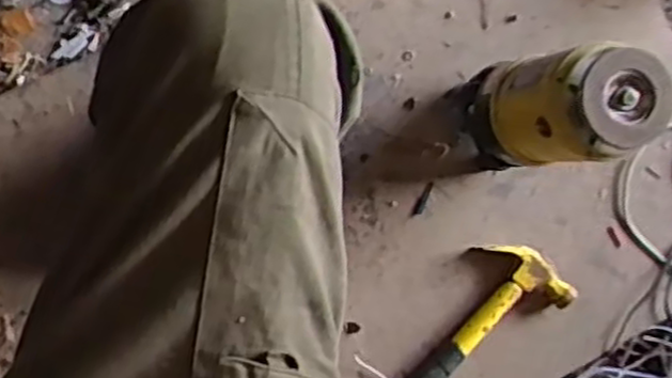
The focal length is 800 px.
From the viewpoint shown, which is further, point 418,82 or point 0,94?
point 418,82

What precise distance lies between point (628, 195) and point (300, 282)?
79.5 cm

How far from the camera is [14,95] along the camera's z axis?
34.57 inches

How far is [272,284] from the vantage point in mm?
387

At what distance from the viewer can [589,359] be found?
1084 millimetres

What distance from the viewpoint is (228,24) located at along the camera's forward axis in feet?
1.276

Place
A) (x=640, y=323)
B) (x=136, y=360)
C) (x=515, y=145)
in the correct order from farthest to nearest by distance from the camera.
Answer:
(x=640, y=323) → (x=515, y=145) → (x=136, y=360)

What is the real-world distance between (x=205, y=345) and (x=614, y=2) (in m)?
0.863

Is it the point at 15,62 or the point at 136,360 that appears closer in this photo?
the point at 136,360

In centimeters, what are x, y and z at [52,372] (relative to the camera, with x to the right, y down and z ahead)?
(-13.9, 9.0, 38.6)

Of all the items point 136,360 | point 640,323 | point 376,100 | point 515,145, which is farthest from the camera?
point 640,323

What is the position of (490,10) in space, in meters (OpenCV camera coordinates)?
(0.194, -0.225, 1.011)

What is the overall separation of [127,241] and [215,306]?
0.176ft

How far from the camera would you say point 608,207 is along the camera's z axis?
3.529 feet

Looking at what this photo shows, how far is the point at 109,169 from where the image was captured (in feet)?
1.303

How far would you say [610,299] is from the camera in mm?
1077

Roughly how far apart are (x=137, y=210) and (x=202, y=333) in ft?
0.221

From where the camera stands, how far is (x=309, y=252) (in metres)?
0.403

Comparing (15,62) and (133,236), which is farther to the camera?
(15,62)

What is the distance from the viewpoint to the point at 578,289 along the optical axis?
3.442ft

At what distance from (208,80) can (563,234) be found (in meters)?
0.773

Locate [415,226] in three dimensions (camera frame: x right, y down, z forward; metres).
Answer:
(0.096, 0.046, 0.989)

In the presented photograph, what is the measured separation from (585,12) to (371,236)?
1.315 feet
